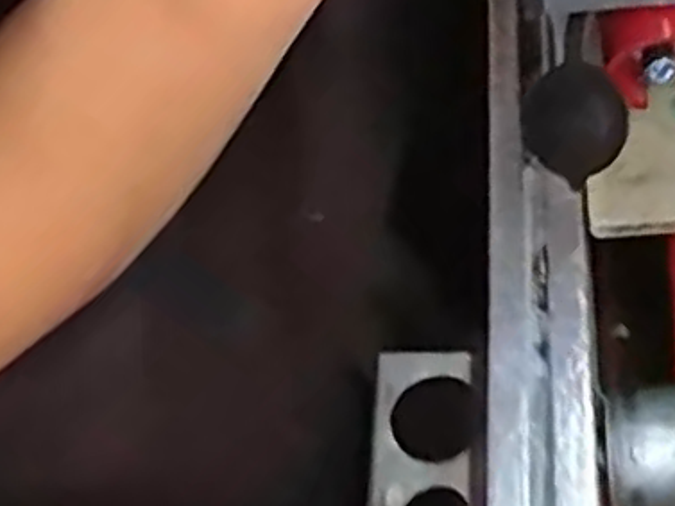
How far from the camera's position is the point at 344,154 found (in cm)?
56.9

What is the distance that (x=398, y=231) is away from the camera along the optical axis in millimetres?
570

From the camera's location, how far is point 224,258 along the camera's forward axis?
538 millimetres

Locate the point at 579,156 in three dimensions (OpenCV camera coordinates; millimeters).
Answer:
(84, -34, 343)

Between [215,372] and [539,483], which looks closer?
[539,483]

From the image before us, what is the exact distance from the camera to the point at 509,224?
42.2 cm

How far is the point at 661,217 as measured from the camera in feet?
1.310

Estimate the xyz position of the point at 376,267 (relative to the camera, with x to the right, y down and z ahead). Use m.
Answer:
(0.024, 0.008, 0.564)

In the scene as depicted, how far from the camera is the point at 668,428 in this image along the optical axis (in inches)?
14.45

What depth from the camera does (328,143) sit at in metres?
0.568

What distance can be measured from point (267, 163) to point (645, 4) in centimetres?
26.5

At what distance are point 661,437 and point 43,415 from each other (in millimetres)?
261

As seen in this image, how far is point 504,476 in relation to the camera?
14.44 inches

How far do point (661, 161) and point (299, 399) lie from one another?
8.84 inches

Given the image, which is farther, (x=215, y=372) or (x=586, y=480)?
(x=215, y=372)

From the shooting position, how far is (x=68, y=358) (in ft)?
1.601

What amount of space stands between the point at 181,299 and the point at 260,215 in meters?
0.060

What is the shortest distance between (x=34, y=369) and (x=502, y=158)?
0.219 metres

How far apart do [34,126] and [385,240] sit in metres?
0.279

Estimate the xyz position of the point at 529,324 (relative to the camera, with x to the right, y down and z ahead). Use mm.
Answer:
(76, 29, 396)
